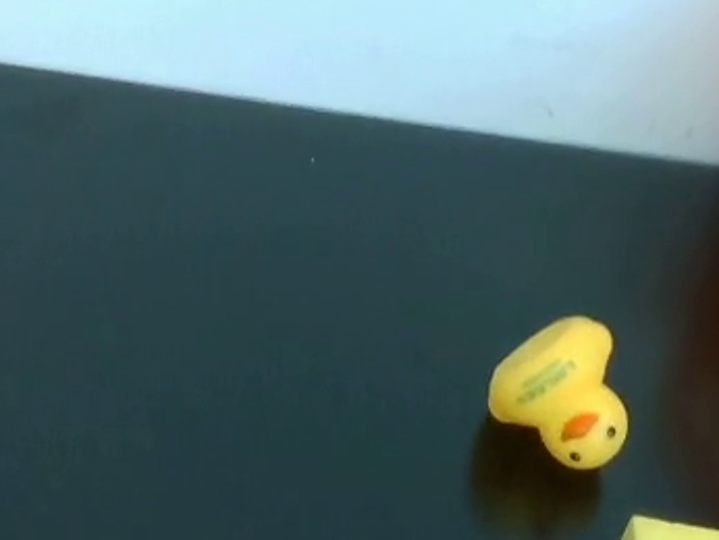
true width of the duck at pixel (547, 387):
4.6 centimeters.
